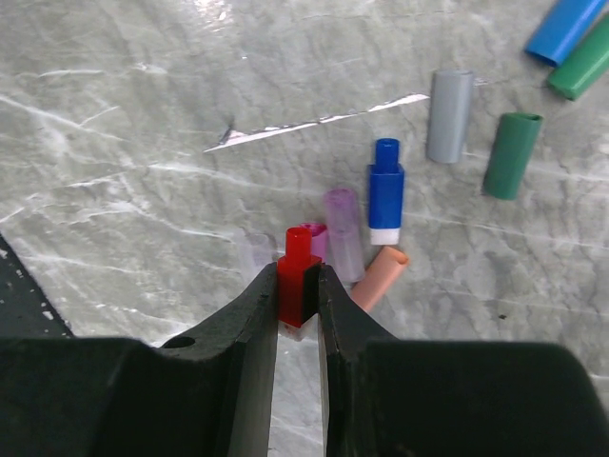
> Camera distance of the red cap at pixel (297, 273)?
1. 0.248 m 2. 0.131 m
2
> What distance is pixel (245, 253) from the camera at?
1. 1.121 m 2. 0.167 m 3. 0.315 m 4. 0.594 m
2
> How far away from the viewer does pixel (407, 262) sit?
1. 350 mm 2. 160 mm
2
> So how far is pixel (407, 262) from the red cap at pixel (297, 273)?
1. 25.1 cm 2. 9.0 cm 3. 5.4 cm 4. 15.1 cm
3
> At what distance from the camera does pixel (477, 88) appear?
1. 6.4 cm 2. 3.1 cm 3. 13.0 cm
3
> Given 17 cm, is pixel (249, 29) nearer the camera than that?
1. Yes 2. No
1
